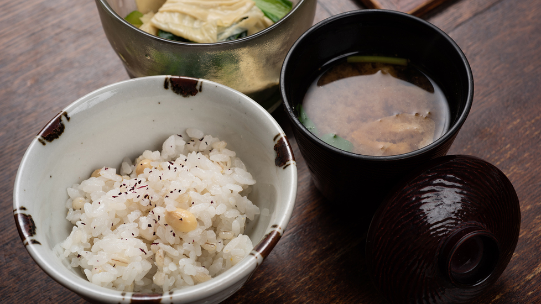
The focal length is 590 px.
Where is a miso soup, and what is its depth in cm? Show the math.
Location: (375, 106)
Edges: (303, 100), (449, 113)
Size in pixels = √((449 - 303)² + (113 - 100)²) = 147 px
Real size ≈ 7.0 cm
Distance = focal length · real size / size in pixels = 590 · 7.0 / 147 = 28.1 cm
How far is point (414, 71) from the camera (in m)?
0.294
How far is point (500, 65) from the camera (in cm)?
33.3
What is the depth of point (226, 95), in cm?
26.7
